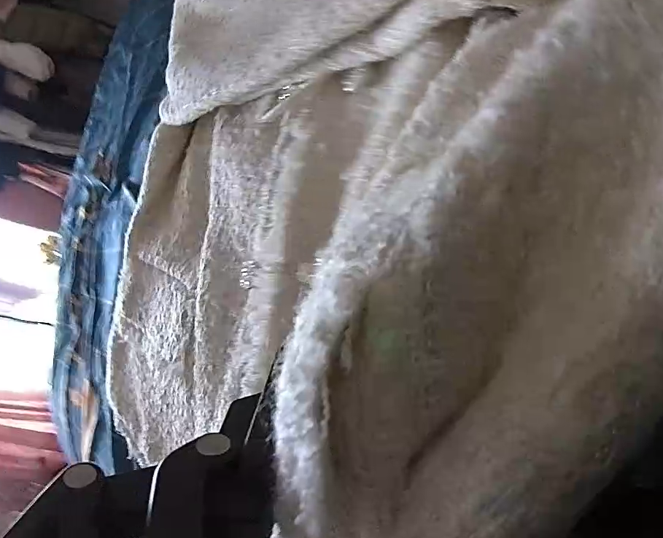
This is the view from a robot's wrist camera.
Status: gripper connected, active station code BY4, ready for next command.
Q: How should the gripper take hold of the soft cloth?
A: Pinch a fold gently and lift slowly
Q: how far is the surface at (x=206, y=470) from the point at (x=96, y=198) in real life
A: 65.6 cm
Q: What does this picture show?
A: A close, tilted view of a fuzzy cream or beige cloth beside a black gripper, with blue patterned fabric and a bright area behind it.
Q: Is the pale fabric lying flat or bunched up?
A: Bunched up in folds
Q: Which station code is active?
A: BY4
